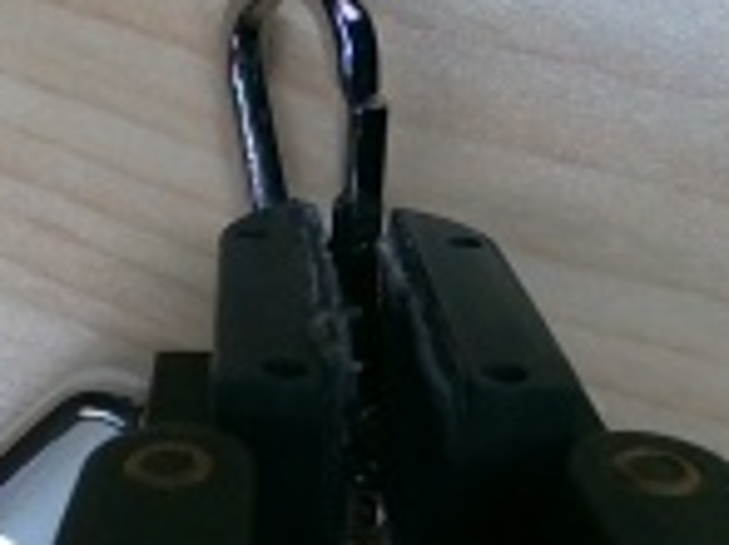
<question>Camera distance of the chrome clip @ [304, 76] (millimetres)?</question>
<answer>about 115mm</answer>
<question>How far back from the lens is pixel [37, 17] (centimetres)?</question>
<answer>about 11.1cm</answer>
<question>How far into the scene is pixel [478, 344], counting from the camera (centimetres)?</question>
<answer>about 8.1cm</answer>
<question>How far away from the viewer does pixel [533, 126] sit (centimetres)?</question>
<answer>about 11.9cm</answer>
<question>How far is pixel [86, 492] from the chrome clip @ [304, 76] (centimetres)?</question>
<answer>about 6.0cm</answer>
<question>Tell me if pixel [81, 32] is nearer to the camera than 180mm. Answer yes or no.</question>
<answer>yes</answer>
